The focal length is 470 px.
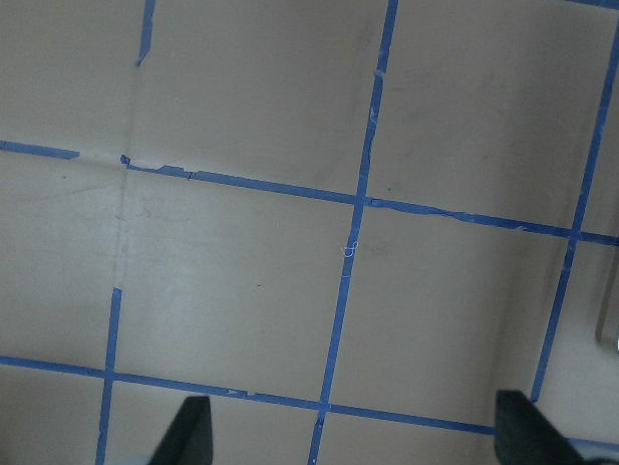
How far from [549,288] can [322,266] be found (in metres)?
0.253

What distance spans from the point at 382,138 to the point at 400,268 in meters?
0.142

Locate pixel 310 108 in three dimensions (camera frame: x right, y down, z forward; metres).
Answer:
(0.001, -0.129, 0.488)

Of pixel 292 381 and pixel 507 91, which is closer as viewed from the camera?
pixel 507 91

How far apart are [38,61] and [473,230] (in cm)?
48.9

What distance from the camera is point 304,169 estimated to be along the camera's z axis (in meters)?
0.497

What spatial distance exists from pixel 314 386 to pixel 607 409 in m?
0.341

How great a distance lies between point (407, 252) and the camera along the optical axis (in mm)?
508

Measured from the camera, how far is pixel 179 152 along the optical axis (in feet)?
1.624

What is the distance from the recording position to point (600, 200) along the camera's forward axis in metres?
0.499

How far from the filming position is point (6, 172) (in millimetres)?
499

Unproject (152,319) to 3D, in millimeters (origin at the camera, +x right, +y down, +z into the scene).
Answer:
(-174, 97, 521)

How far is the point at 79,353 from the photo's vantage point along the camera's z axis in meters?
0.526

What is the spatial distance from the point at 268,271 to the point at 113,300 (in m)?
0.174

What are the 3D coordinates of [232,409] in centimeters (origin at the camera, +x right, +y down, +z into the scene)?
(-8.8, 20.2, 53.5)

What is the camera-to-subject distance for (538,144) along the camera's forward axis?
0.491 meters

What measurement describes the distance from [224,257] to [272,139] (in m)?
0.138

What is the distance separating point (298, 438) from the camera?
1.769ft

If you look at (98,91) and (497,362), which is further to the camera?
(497,362)

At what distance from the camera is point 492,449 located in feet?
1.772
